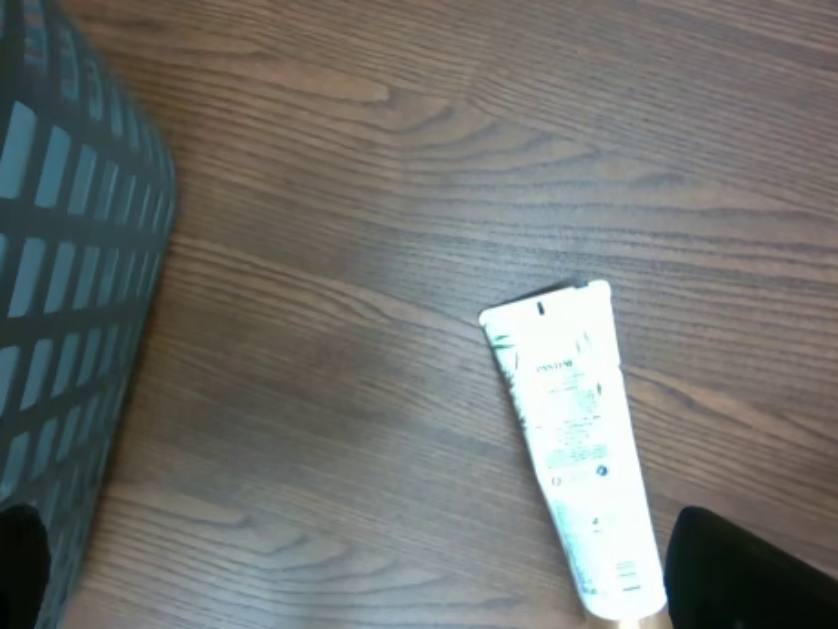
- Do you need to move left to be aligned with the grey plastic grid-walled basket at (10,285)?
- Yes.
